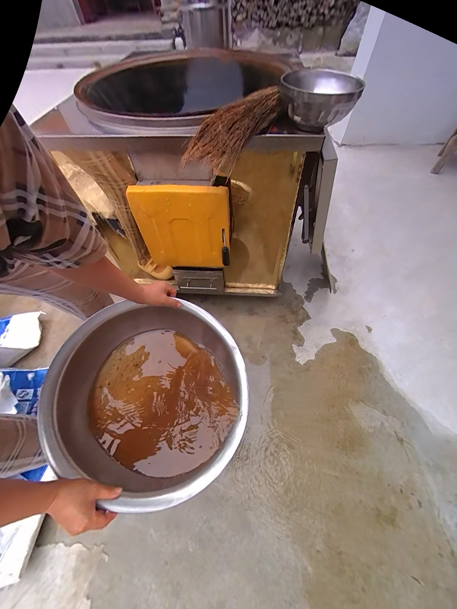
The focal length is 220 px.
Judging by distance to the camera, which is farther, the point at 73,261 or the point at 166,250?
the point at 166,250

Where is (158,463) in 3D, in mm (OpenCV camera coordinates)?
(-165, 375, 518)

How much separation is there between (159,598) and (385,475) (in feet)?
2.337

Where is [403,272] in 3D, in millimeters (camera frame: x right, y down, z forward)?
(846, -155, 1060)

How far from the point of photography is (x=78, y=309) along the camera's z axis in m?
0.648

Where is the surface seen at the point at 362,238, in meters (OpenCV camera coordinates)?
(0.720, -0.357, 1.180)

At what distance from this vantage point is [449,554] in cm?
58.1

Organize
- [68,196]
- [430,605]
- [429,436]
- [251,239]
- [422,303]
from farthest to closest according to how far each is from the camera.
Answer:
1. [251,239]
2. [422,303]
3. [429,436]
4. [430,605]
5. [68,196]

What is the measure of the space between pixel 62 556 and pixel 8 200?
3.005ft

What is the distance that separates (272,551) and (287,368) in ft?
1.703

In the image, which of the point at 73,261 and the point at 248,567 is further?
the point at 248,567

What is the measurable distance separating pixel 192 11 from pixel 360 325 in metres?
1.310

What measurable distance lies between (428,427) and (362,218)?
0.995m

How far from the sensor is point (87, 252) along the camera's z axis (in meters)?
0.383

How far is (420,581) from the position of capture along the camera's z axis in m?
0.563

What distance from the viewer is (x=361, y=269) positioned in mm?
1107

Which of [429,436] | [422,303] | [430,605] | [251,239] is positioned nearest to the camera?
[430,605]

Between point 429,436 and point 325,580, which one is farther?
point 429,436

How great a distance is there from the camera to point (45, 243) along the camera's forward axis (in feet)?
1.056

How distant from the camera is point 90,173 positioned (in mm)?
709

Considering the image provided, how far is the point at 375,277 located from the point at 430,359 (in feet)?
1.421

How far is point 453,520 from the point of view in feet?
2.000

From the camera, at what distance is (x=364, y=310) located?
3.232ft
